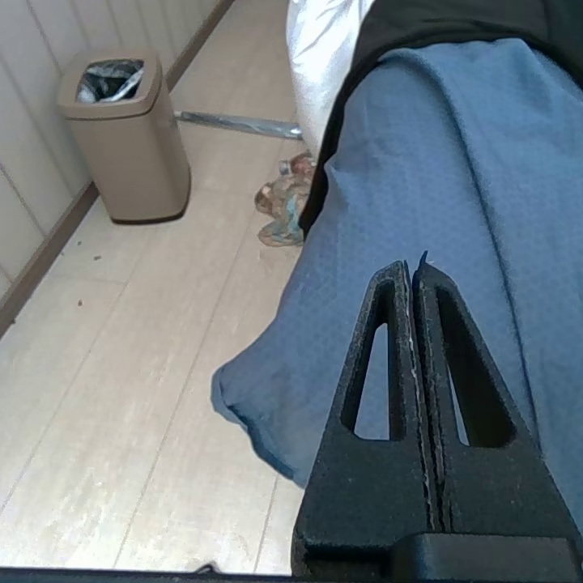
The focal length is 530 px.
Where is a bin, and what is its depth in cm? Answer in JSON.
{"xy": [126, 132], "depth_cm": 103.9}
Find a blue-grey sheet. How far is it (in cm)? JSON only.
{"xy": [479, 171], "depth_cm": 39.0}
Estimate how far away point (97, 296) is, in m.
1.09
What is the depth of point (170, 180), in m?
1.17
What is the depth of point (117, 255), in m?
1.16
